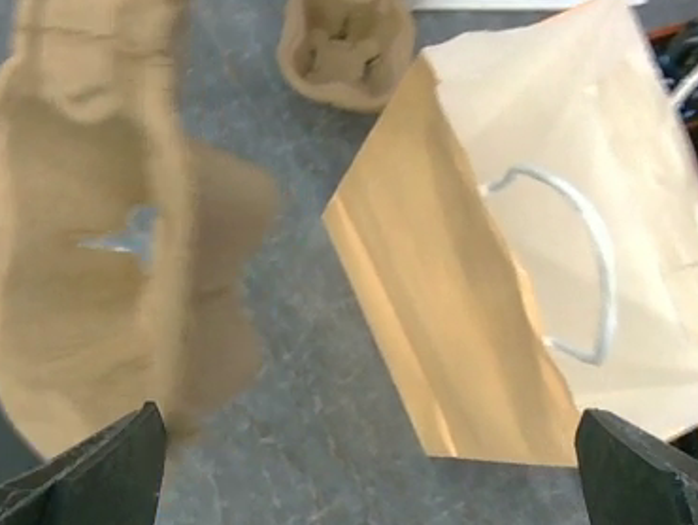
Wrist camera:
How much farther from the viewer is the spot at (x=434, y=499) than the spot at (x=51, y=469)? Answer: About 453 millimeters.
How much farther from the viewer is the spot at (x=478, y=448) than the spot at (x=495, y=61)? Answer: About 111 millimeters.
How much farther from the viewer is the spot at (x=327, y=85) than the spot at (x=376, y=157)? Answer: About 133 millimeters.
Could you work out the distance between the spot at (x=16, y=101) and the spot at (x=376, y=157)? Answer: About 265 millimeters.
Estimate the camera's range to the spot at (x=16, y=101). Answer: About 199 millimeters.
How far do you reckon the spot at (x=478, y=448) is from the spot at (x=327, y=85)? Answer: About 293 millimeters.
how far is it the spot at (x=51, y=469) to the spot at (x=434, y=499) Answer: About 492 millimeters.
